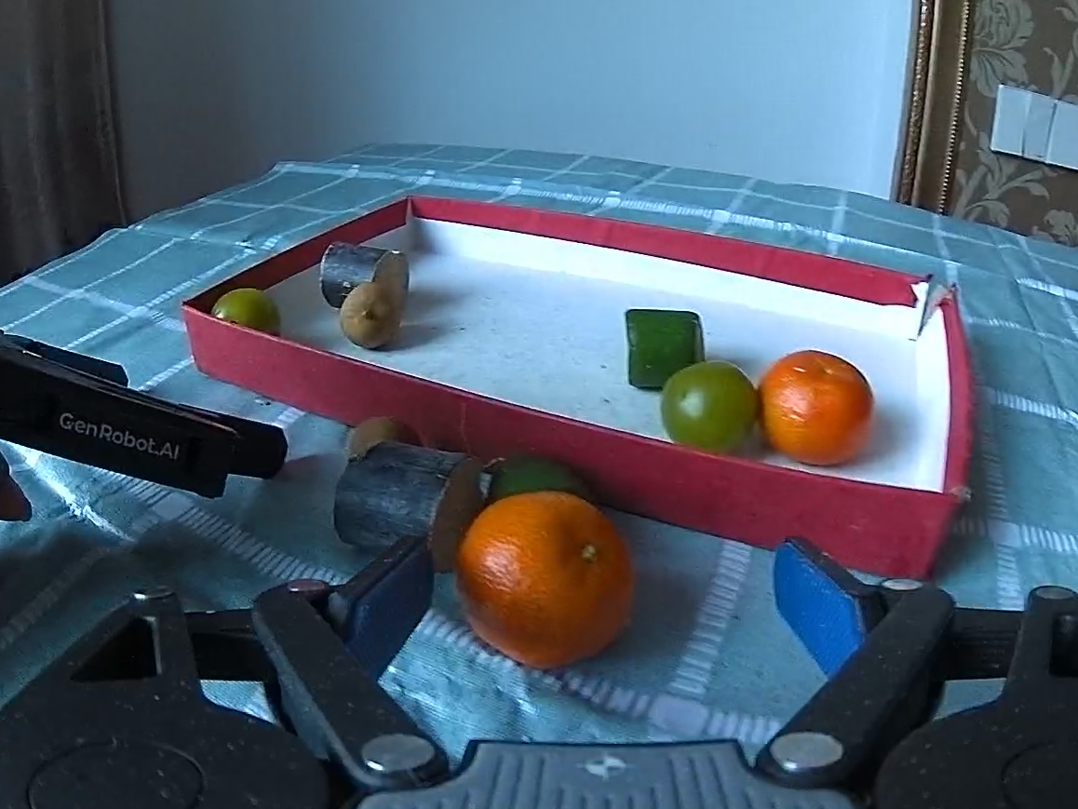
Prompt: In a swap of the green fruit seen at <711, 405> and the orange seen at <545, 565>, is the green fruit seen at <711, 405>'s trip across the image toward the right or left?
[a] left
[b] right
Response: a

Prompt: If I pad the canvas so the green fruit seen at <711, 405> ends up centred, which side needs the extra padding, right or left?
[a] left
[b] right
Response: b

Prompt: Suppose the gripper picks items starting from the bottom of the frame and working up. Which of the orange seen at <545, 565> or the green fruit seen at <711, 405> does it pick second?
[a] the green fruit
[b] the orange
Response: a

